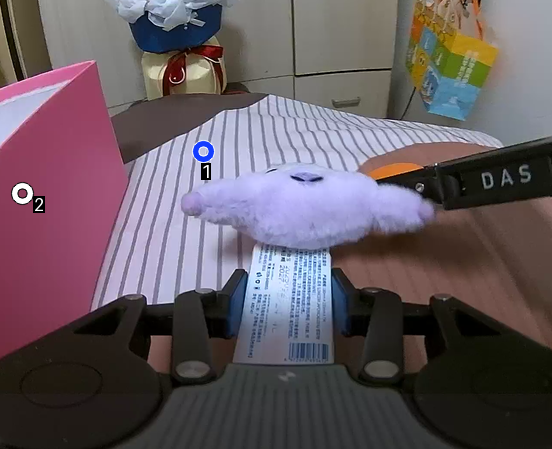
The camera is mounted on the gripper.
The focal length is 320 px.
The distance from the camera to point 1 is 28.3cm.
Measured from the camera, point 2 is 11.2cm away.
